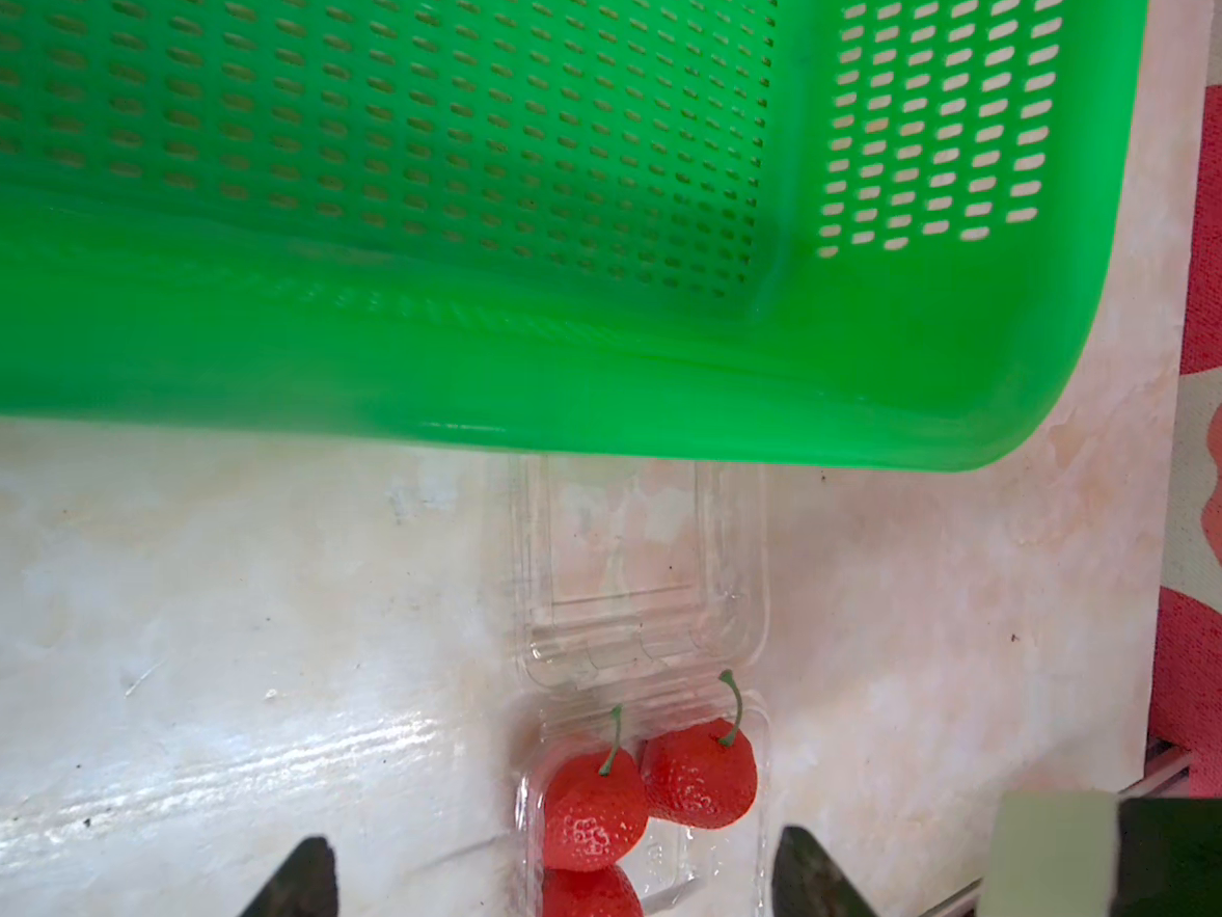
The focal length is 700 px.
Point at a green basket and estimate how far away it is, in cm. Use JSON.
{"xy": [589, 156], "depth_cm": 21.9}
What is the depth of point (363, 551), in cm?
20.2
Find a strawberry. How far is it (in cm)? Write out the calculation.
Location: (595, 805)
Edge pixels: (546, 789), (642, 789)
Size in the image = 642 − 546 = 96 px
Physical size ≈ 3.1 cm
Distance from the camera = focal length × physical size / size in the image = 700 × 3.1 / 96 = 22.6 cm
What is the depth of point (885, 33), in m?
0.234
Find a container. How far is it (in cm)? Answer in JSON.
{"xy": [636, 537], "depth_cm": 25.1}
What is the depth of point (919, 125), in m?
0.223
